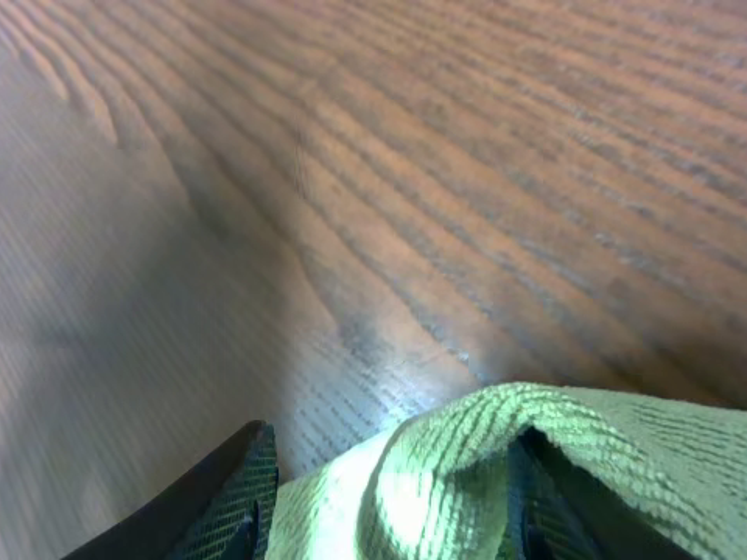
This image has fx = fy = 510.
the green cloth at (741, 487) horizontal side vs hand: right
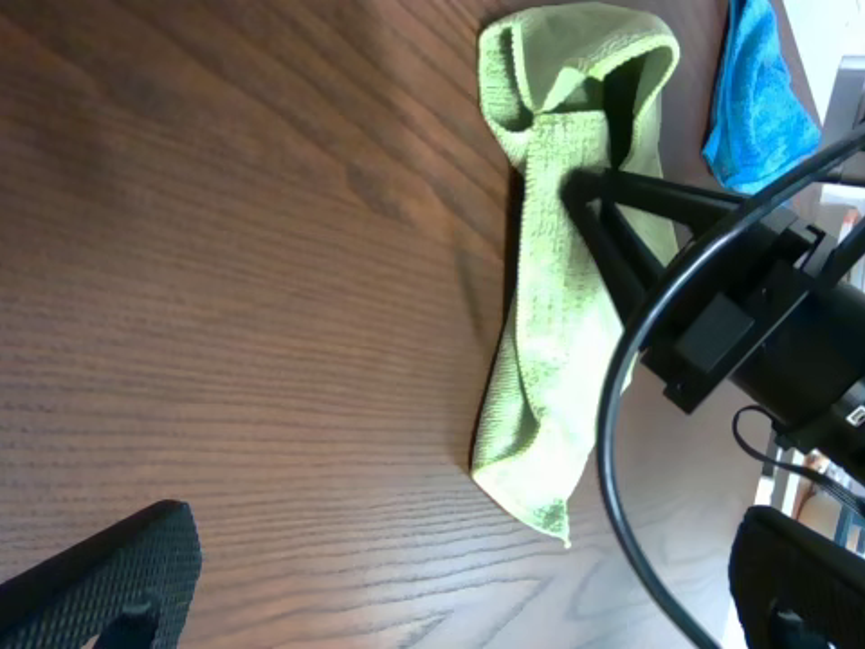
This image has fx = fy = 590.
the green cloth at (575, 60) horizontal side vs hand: right
